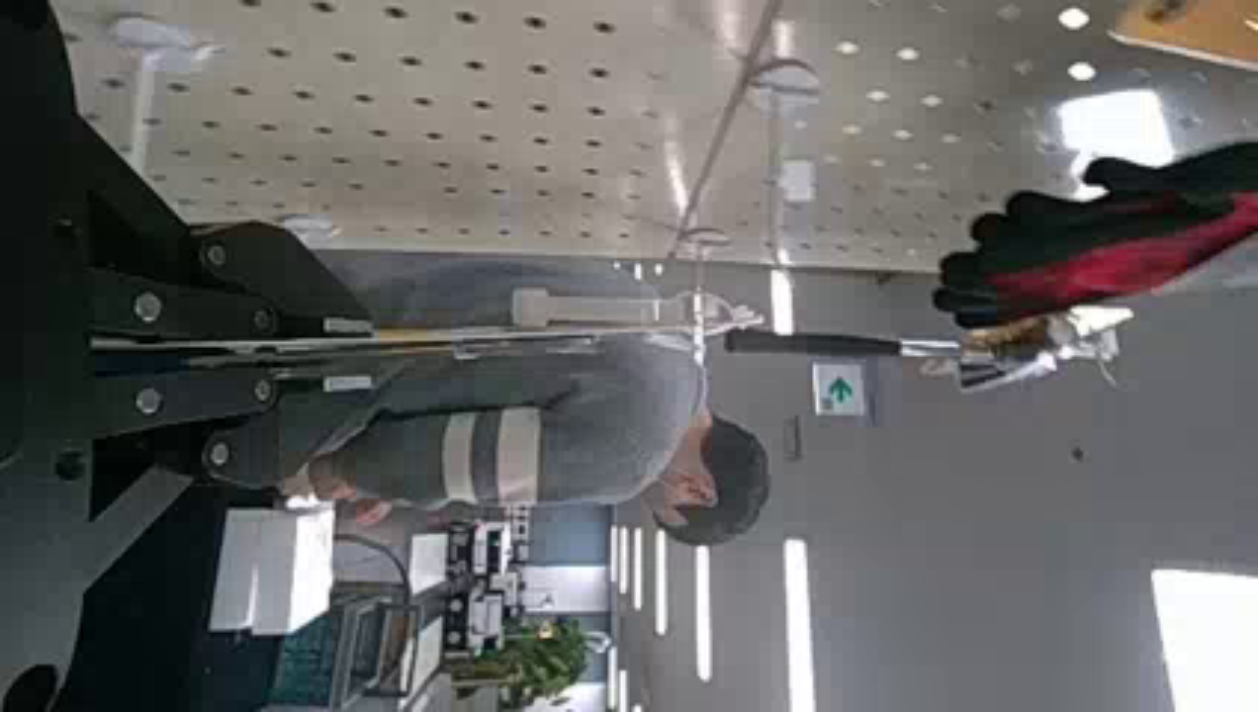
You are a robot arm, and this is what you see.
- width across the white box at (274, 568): 0.194 m
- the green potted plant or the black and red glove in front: the black and red glove
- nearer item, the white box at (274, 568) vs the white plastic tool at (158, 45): the white plastic tool
